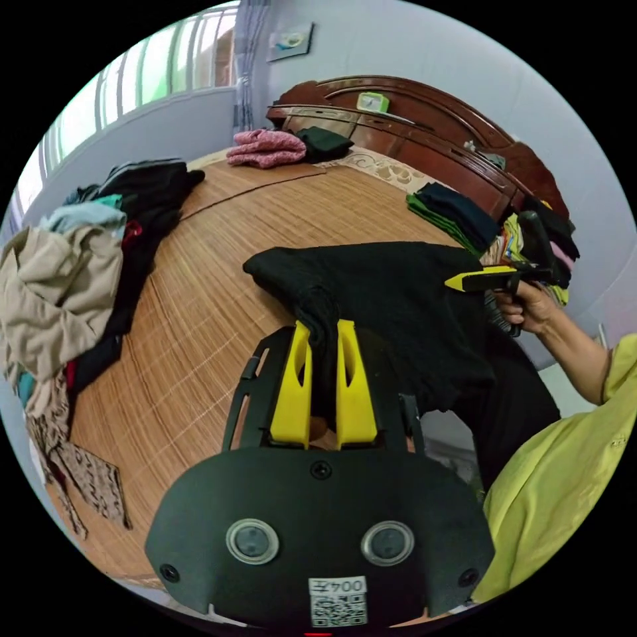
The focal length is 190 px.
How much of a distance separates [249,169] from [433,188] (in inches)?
34.46

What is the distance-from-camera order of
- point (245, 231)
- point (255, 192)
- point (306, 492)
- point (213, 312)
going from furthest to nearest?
point (255, 192), point (245, 231), point (213, 312), point (306, 492)

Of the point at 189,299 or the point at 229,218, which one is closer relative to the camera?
the point at 189,299

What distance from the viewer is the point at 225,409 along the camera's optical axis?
248 millimetres

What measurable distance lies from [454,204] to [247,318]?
814mm

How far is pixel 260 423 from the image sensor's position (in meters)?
0.063

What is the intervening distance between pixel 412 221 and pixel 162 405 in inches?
33.71

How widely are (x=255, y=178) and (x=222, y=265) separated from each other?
0.536 m

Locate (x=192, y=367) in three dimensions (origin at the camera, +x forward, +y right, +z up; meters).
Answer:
(0.272, -0.219, -0.075)

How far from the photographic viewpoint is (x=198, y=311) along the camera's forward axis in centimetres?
32.3

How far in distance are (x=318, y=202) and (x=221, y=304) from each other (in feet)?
1.532

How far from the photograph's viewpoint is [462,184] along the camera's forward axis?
623 millimetres

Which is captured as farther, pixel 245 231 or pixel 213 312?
pixel 245 231

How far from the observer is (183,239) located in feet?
1.374

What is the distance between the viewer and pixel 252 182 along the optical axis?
604 millimetres

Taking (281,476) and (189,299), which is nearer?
(281,476)

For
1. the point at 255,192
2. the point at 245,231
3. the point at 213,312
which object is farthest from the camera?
the point at 255,192

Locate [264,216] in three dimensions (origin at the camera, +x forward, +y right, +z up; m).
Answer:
(0.487, -0.167, 0.318)

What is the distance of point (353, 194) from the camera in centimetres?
62.1

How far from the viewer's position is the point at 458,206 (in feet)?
1.694

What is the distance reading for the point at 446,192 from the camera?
1.961 ft

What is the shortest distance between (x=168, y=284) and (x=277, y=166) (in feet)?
2.600

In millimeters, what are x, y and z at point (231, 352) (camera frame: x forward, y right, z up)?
(294, -150, -47)
